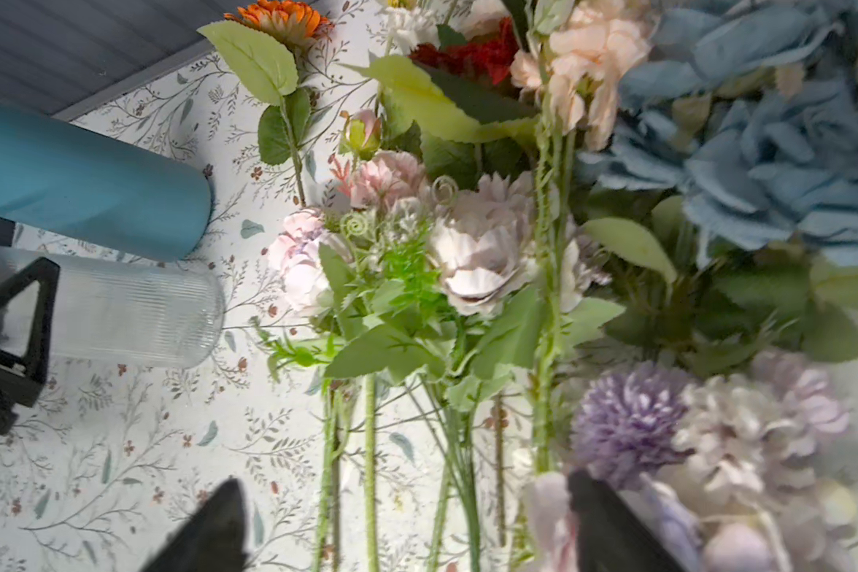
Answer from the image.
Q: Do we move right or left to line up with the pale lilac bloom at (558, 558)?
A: right
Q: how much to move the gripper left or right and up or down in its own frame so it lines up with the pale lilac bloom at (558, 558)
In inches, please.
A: right: 1.9 in, down: 3.0 in
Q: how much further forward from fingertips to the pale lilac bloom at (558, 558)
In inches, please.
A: 1.4 in
